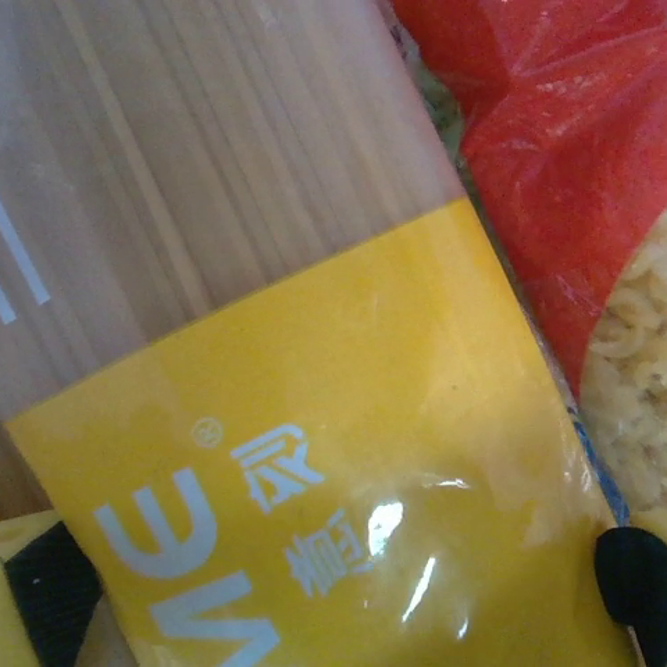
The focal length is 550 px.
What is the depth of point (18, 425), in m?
0.07
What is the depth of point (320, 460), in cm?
7.1
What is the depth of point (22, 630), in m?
0.07
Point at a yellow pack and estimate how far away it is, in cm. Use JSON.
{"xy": [338, 473], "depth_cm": 7.1}
